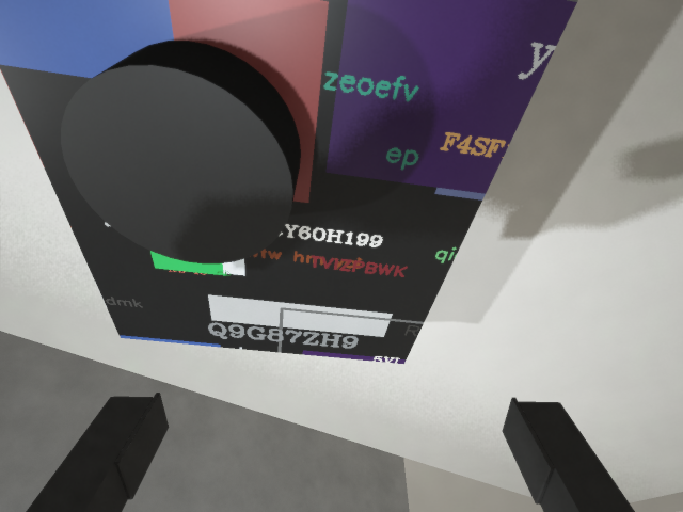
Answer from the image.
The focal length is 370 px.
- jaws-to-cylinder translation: 3.6 cm left, 5.9 cm up, 2.3 cm forward
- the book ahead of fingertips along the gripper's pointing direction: 4.7 cm
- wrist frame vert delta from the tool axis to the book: 5.1 cm up
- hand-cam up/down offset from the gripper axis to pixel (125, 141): 6.2 cm up
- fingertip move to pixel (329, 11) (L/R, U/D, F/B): 0.2 cm left, 8.9 cm up, 3.5 cm forward
